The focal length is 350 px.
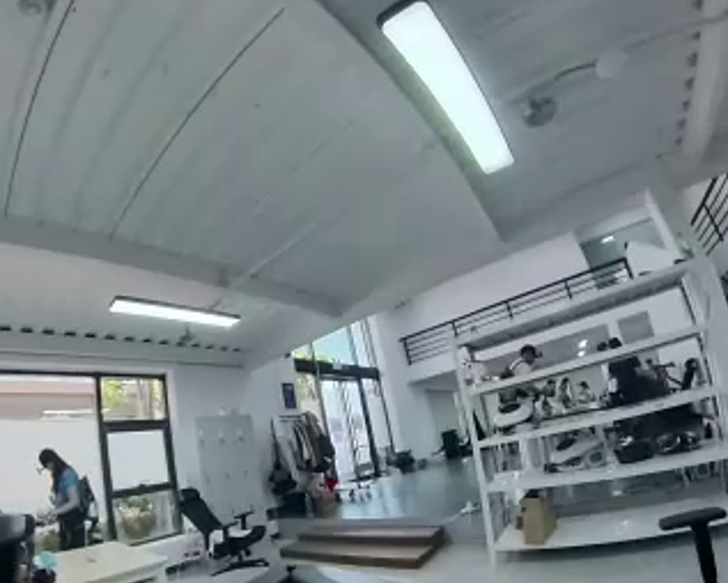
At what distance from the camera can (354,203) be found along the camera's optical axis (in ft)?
8.81

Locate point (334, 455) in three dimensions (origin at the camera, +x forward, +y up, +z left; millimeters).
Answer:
(5185, -2638, 425)

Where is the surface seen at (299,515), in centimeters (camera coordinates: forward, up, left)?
(409.2, -309.9, 82.1)

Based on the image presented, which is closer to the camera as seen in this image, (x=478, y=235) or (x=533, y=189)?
(x=533, y=189)

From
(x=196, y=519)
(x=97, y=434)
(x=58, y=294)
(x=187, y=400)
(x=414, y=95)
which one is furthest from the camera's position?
(x=187, y=400)

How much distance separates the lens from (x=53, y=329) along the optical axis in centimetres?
280.3

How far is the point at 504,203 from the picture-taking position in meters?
3.09

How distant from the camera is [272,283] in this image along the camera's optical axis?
11.080 ft

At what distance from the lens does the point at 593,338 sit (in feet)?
26.27

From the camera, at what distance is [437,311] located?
23.265 ft

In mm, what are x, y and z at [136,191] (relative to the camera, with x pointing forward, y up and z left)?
(1902, 692, 1337)

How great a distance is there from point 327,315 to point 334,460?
270.7 centimetres

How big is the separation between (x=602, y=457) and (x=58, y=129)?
157.78 inches

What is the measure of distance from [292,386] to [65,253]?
4.00 m

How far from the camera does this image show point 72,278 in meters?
2.30

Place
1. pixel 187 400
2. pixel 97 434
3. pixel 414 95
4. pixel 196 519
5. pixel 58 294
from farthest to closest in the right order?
1. pixel 187 400
2. pixel 97 434
3. pixel 196 519
4. pixel 58 294
5. pixel 414 95

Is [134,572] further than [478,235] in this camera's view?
No

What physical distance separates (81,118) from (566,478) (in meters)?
3.68

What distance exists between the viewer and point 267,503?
416.3cm

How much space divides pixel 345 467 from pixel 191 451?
2.73 meters

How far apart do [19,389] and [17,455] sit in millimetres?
763

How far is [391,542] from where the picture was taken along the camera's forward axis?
2821 mm

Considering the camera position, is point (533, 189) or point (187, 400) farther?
point (187, 400)
